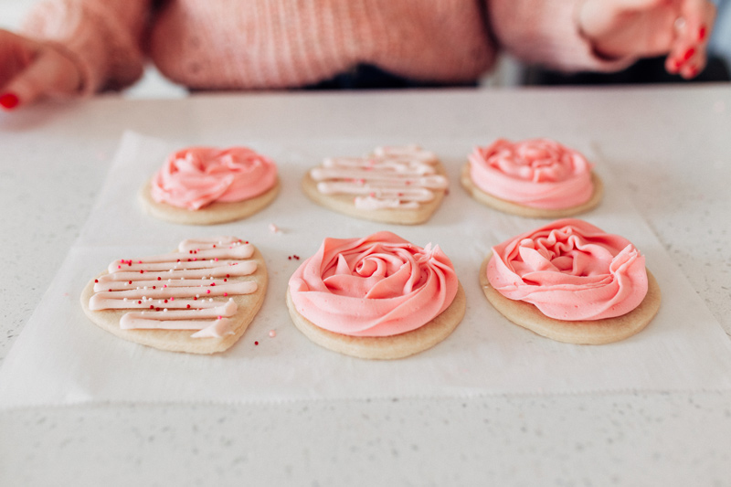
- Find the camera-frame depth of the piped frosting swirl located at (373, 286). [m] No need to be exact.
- Around 0.30 meters
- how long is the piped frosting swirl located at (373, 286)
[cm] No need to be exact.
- Around 7 centimeters
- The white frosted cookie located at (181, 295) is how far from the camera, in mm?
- Around 310 millimeters
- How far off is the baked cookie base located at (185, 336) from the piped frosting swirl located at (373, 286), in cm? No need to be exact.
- Around 8 centimeters
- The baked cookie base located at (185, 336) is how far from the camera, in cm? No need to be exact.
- Around 29 centimeters
